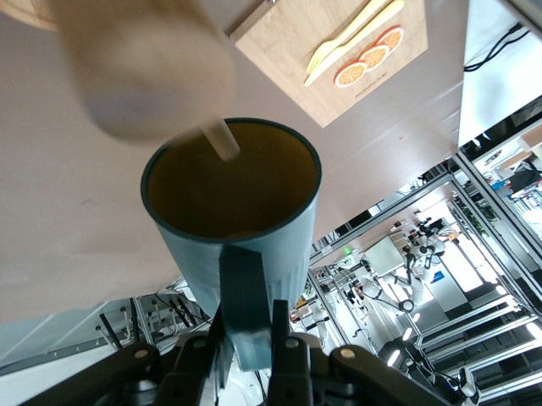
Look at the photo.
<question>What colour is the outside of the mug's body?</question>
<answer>Light grey-blue</answer>
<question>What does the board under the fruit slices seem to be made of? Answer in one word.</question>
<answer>Wood</answer>
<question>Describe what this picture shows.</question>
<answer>A black gripper is at the handle of a mug near a blurry wooden object on a table, with a board holding utensils and fruit slices nearby and robot arms and metal framing in the background.</answer>
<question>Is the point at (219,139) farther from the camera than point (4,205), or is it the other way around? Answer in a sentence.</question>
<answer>Ranking the point at (219,139) and point (4,205) by depth, the farther comes out as point (4,205).</answer>
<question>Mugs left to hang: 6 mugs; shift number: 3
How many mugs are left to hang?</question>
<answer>There are 6 mugs left to hang.</answer>
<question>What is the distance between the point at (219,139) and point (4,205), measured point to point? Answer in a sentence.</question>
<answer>As the crow flies, the point at (219,139) to point (4,205) is 18.2 inches.</answer>
